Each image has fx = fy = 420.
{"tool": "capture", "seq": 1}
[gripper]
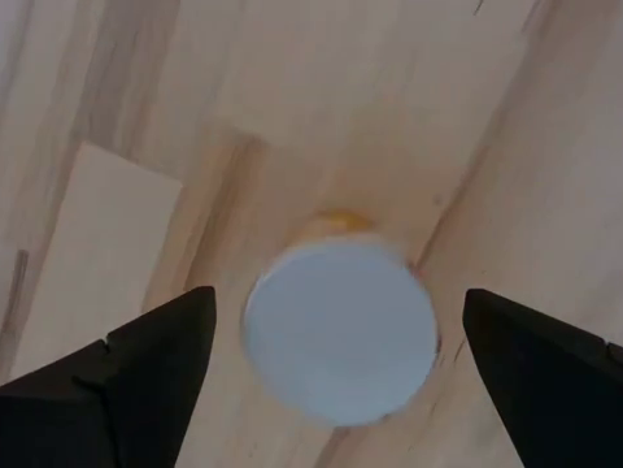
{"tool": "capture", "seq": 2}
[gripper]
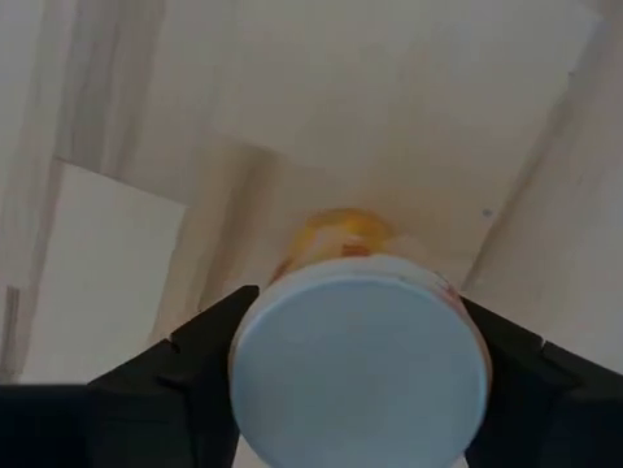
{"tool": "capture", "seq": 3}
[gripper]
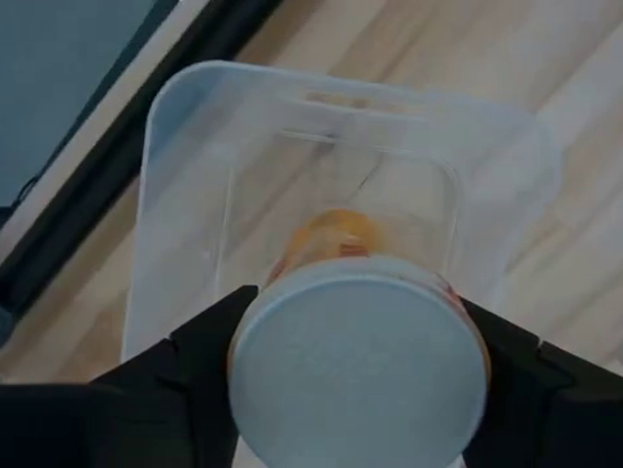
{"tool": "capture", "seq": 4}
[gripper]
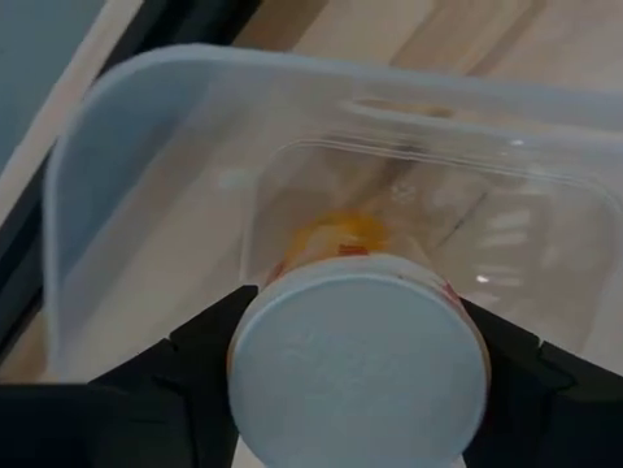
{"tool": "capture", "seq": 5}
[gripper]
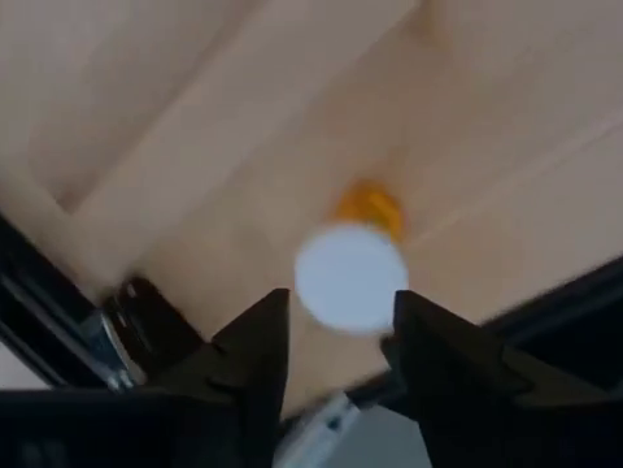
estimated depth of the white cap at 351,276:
17.7 centimeters
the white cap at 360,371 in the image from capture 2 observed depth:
7.0 centimeters
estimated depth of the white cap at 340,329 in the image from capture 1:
9.5 centimeters
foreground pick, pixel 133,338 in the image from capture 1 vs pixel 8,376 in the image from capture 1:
pixel 133,338 in the image from capture 1
